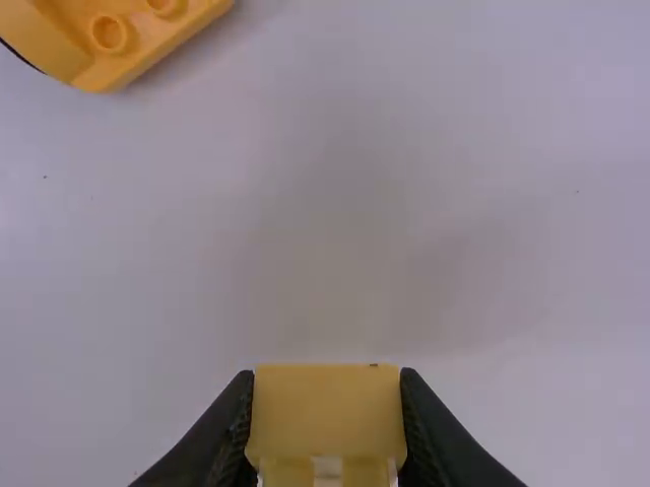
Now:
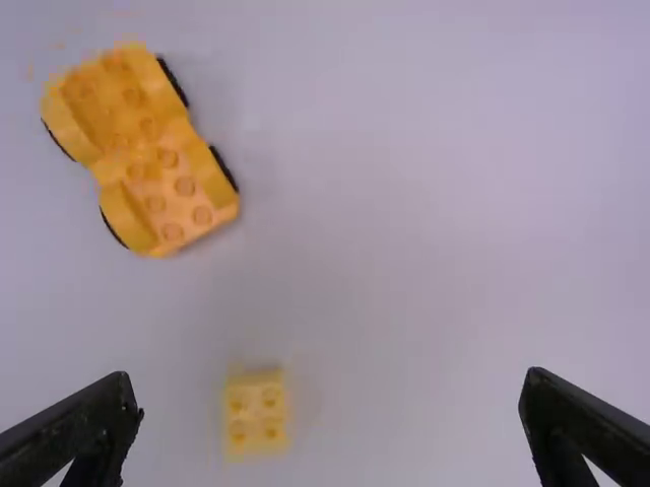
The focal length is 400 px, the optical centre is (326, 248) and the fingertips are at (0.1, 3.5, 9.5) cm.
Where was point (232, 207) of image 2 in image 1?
out of view
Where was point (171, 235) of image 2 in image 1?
[114, 42]
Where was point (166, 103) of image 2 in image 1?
out of view
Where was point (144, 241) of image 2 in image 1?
[66, 55]
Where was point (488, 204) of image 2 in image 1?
out of view
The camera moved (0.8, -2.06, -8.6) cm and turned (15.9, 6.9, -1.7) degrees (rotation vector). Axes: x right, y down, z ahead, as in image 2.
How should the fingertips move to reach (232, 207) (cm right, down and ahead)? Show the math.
Match in image 1: out of view, so can't triangulate
Depth by eye ≈ 19.1 cm
Right of the camera = (x − centre x) × depth ÷ focal length = (232 − 326) × 19.1 ÷ 400 = -4.5 cm
Down from the camera = (y − centre y) × depth ÷ focal length = (207 − 248) × 19.1 ÷ 400 = -2.0 cm
From the fingertips = (right, down, depth) − fingertips = (-4.5, -2.0, 19.1) − (0.1, 3.5, 9.5) = (-4.6, -5.5, 9.6) cm
Between the fingers? no
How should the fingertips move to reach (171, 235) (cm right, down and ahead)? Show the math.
Match in image 1: (114, 42)
Lens distortion: small
Without the rotation = (114, 42) rotated by (-15.9, -6.9, 1.7) degrees = (78, 152)
Parallax in x = 78 − 171 = -93 px
Pixels from centre = 78 − 326 = -248 px
Depth = (focal length × move right − pixels from centre × move ahead) ÷ parallax = (400 × 0.8 − (-248) × (-8.6)) ÷ (-93) = (320 − 2132.8) ÷ (-93) = -1812.8 ÷ (-93) = 19.5 cm
Right of the camera = (x − centre x) × depth ÷ focal length = (171 − 326) × 19.5 ÷ 400 = -7.6 cm
Down from the camera = (y − centre y) × depth ÷ focal length = (235 − 248) × 19.5 ÷ 400 = -0.6 cm
From the fingertips = (right, down, depth) − fingertips = (-7.6, -0.6, 19.5) − (0.1, 3.5, 9.5) = (-7.7, -4.1, 10.0) cm
Between the fingers? no
